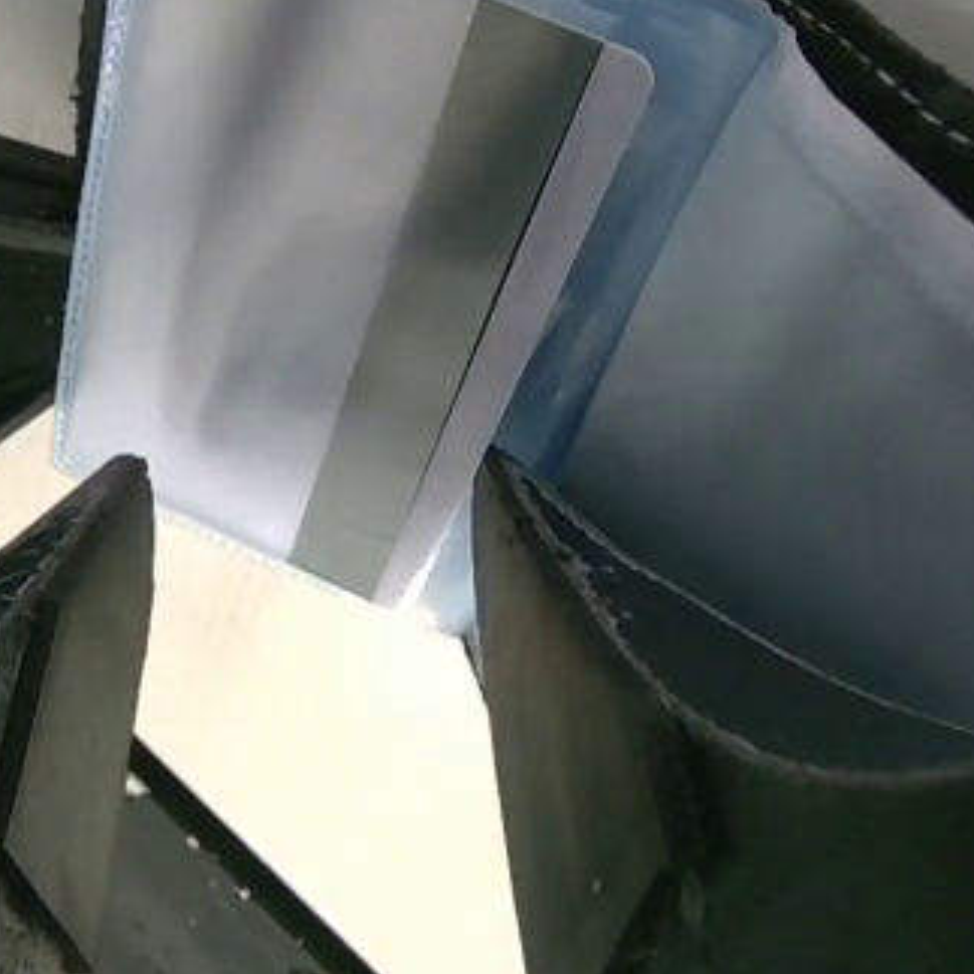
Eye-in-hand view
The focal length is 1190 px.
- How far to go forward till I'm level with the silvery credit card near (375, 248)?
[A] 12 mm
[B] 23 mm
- A
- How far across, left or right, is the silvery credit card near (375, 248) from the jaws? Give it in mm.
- Right 7 mm
